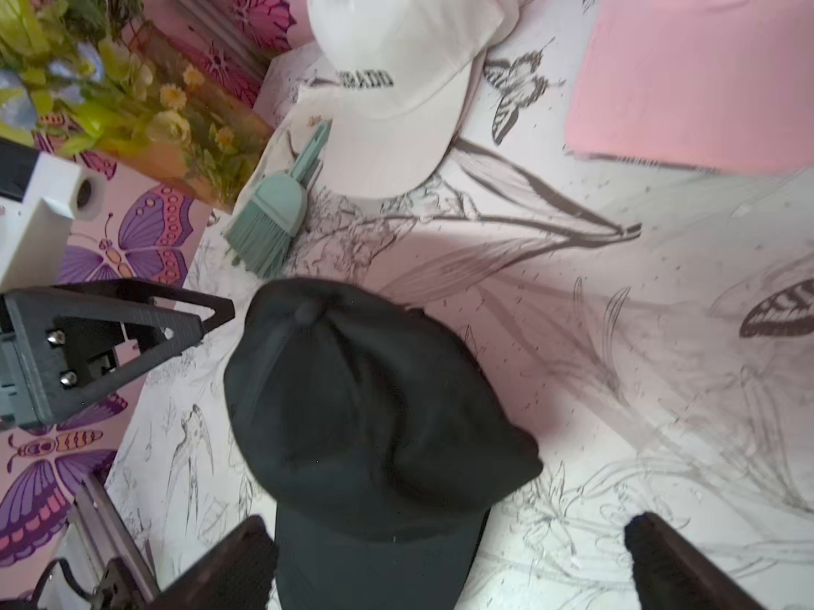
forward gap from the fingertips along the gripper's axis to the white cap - 30.3 cm.
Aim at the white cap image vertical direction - Up.
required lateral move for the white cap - Left.
